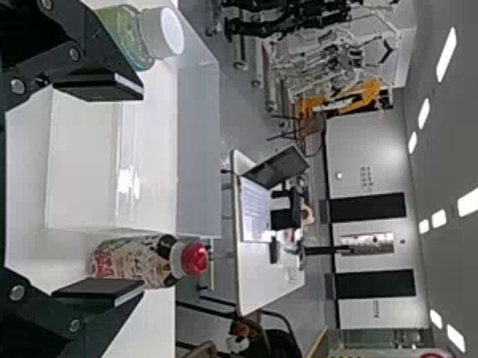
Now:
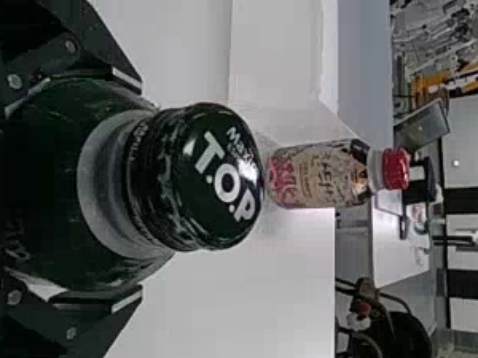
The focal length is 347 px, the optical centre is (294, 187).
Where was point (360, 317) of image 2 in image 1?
[239, 339]
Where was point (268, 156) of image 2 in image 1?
[91, 251]
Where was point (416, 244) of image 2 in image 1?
[288, 264]
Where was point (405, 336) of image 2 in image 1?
[280, 351]
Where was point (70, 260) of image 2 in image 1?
out of view
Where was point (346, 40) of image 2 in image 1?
[184, 121]
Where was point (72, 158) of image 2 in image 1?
out of view
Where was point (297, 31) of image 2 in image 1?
[100, 168]
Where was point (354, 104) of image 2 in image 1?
[190, 178]
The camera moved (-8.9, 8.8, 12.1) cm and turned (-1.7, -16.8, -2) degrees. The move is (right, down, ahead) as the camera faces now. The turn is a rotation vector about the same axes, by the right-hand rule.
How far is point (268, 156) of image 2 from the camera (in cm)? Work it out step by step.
In image 1: (91, 251)
Lens distortion: small
Corrected for the turn = (91, 251) rotated by (1.7, 16.8, 2) degrees = (209, 229)
Shift in y = 229 - 156 = 73 px
Pixels from centre = 229 - 187 = 42 px
Depth = (focal length × move down - pixels from centre × move ahead) / shift = (347 × 8.8 - 42 × 12.1) / 73 = (3053.6 - 508.2) / 73 = 2545.4 / 73 = 34.9 cm
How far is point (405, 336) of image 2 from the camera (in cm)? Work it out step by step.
In image 1: (280, 351)
Lens distortion: small
Corrected for the turn = (280, 351) rotated by (1.7, 16.8, 2) degrees = (377, 344)
Shift in x = 377 - 405 = -28 px
Pixels from centre = 377 - 294 = 83 px
Depth = (focal length × move right - pixels from centre × move ahead) / shift = (347 × (-8.9) - 83 × 12.1) / (-28) = (-3088.3 - 1004.3) / (-28) = -4092.6 / (-28) = 146.2 cm
